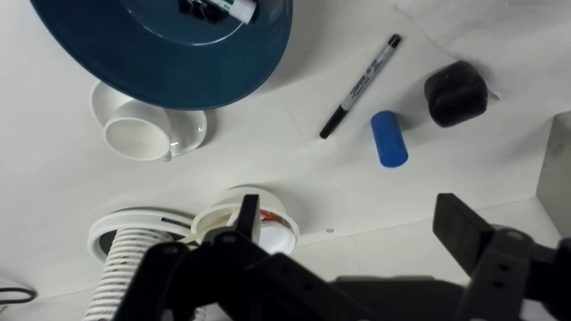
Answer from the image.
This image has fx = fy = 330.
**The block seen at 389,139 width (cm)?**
2.9

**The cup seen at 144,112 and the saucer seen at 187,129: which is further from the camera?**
saucer

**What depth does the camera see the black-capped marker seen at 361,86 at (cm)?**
33.6

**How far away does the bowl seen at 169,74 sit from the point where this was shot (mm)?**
290

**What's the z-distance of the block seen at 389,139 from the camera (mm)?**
347

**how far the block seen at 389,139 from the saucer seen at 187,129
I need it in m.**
0.223

